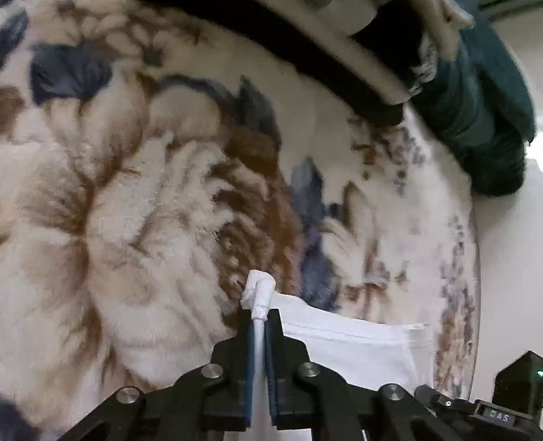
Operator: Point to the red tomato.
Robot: I can't find the red tomato in this picture.
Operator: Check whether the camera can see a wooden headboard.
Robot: no
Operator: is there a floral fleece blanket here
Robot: yes
